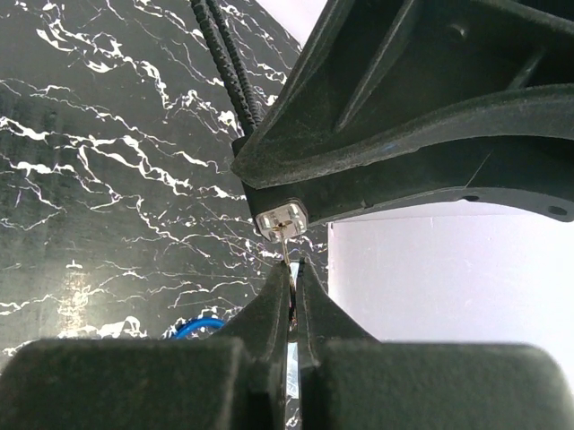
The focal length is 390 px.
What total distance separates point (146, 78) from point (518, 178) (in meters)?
0.477

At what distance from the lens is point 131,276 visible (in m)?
0.459

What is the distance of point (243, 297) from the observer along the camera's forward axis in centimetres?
62.4

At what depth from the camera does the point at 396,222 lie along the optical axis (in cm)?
83.2

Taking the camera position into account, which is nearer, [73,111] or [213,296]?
[73,111]

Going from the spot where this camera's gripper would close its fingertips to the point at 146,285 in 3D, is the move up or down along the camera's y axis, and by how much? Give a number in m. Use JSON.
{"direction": "down", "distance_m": 0.065}

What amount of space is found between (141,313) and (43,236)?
143 mm

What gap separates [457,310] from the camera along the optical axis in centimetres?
73.4

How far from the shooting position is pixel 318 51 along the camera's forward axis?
12.7 centimetres

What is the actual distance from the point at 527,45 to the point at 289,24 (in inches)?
31.53

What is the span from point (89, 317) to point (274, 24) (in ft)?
2.080

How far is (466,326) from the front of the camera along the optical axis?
72.0cm

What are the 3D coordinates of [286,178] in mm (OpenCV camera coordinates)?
(0, -12, 125)

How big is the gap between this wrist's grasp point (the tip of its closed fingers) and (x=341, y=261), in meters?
0.756

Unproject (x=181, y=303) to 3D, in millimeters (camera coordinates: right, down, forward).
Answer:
(-139, 117, 517)

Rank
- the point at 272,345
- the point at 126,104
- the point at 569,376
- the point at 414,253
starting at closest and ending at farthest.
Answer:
the point at 272,345
the point at 126,104
the point at 569,376
the point at 414,253

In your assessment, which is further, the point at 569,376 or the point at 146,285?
the point at 569,376

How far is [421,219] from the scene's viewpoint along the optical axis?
80.3cm

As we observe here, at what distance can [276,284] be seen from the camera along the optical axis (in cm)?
11.6

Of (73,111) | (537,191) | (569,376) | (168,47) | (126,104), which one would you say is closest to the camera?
(537,191)

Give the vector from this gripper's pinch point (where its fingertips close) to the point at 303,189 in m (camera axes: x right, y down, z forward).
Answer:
(0.004, -0.031, 0.010)

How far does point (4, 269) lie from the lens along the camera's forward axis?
1.158ft

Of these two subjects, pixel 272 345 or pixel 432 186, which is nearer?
pixel 272 345

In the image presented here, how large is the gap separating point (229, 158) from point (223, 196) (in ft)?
0.214

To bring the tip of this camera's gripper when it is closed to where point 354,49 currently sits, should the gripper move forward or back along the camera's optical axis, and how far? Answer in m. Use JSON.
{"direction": "back", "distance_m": 0.023}

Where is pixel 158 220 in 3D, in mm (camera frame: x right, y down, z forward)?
(-163, 8, 498)

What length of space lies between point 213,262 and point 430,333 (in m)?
0.462
